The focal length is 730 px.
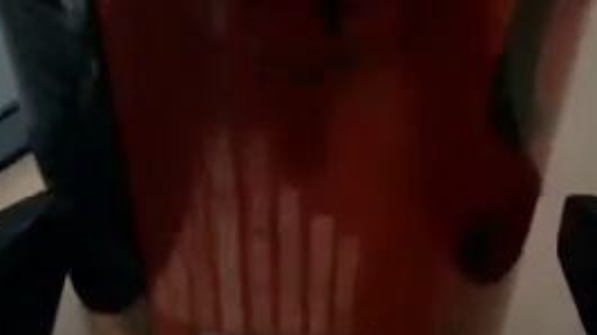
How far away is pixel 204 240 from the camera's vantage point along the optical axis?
0.274 feet

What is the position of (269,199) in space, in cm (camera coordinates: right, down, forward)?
(-0.3, 0.3, 7.8)

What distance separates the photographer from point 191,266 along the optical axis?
87mm

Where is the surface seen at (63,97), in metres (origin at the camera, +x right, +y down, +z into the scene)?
(-0.027, -0.008, 0.080)

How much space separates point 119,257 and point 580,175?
349 millimetres

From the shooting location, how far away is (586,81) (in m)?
0.462

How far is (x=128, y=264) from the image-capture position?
91mm

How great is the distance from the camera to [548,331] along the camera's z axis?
0.320 metres

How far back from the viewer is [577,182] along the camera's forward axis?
391mm

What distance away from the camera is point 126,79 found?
0.242ft

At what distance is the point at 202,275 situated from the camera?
87 millimetres

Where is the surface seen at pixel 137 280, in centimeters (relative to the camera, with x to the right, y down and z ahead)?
(-2.0, 1.4, 9.2)

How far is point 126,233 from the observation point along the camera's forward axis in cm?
8.8
